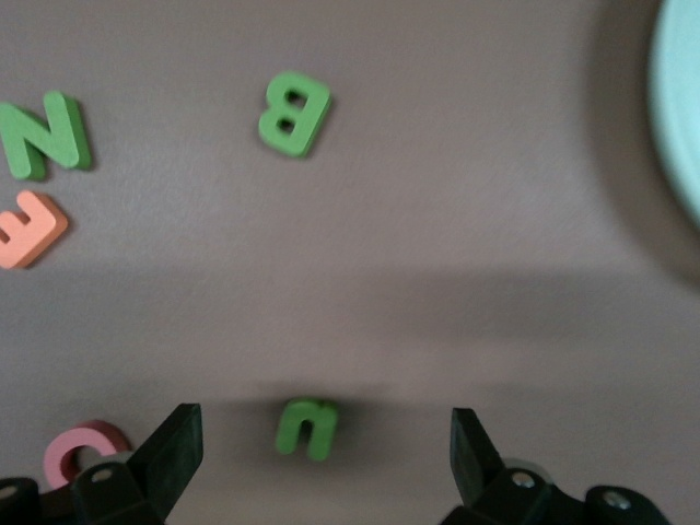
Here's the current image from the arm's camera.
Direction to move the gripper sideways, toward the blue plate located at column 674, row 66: right.
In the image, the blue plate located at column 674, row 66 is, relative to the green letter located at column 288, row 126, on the right.
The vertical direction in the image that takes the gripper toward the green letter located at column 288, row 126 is up.
